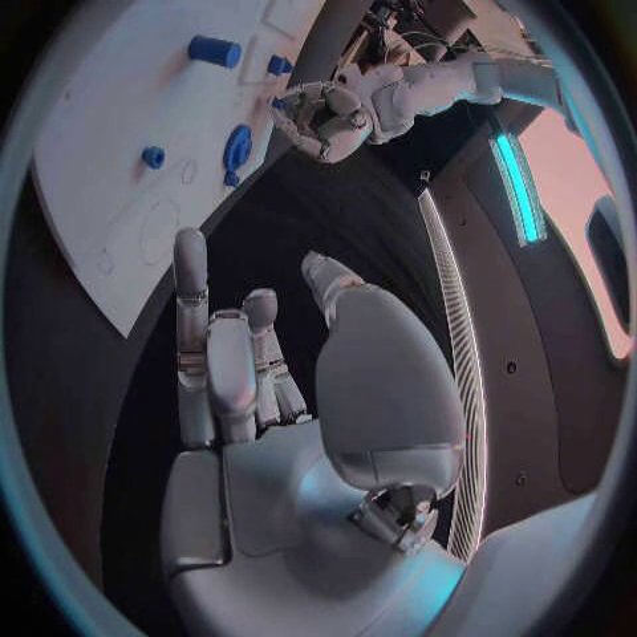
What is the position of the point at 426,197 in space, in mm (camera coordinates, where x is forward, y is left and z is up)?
(2632, -2096, 1801)

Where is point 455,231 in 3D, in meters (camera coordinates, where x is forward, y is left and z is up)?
(1.929, -2.003, 0.978)

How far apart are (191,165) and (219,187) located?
0.093 metres

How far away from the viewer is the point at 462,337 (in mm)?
1537

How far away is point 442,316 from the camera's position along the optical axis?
1.744 meters

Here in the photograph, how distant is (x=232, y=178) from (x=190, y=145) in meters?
0.112

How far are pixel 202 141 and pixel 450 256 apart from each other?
2.721 meters

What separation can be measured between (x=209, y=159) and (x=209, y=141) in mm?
23

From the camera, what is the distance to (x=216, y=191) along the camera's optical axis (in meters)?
0.227

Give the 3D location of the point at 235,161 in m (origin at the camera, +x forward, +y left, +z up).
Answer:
(0.210, 0.116, 0.186)

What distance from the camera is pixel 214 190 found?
217mm

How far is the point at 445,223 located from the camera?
213.0 cm

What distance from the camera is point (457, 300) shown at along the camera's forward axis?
171.5 centimetres

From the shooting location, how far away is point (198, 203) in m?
0.193

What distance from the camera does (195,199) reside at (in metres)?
0.183

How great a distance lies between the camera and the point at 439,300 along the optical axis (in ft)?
6.020
